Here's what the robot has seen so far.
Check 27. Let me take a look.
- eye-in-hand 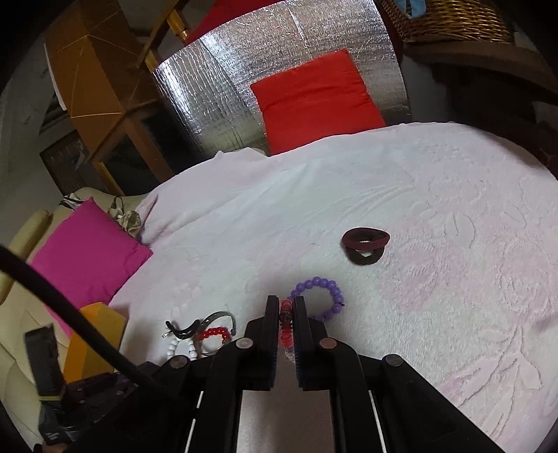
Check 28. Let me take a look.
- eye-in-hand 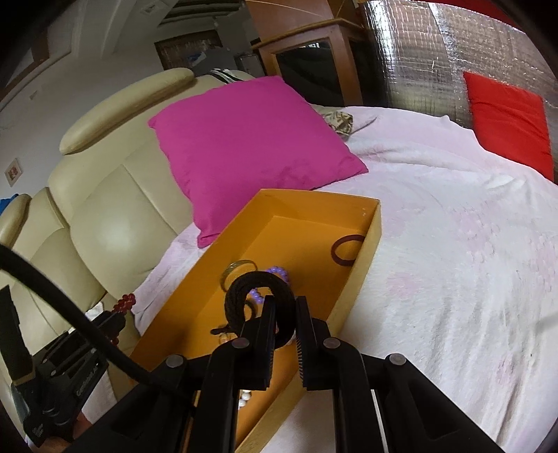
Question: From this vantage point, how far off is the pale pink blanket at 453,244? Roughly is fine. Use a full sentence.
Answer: The pale pink blanket at 453,244 is at a depth of 24 cm.

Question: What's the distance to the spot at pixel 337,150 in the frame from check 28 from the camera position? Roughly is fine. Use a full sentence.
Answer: The estimated depth of the spot at pixel 337,150 in the frame from check 28 from the camera is 42 cm.

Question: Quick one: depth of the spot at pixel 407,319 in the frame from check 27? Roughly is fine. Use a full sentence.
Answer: In camera coordinates, the spot at pixel 407,319 in the frame from check 27 has a depth of 15 cm.

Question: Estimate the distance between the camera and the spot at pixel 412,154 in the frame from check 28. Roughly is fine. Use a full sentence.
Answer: From the lens, the spot at pixel 412,154 in the frame from check 28 is about 43 cm away.

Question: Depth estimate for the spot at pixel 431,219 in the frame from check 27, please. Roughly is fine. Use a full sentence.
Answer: The spot at pixel 431,219 in the frame from check 27 sits 21 cm from the camera.

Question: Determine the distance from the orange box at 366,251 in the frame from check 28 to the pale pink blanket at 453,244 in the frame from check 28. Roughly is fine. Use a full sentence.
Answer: The orange box at 366,251 in the frame from check 28 and the pale pink blanket at 453,244 in the frame from check 28 are 15 cm apart.

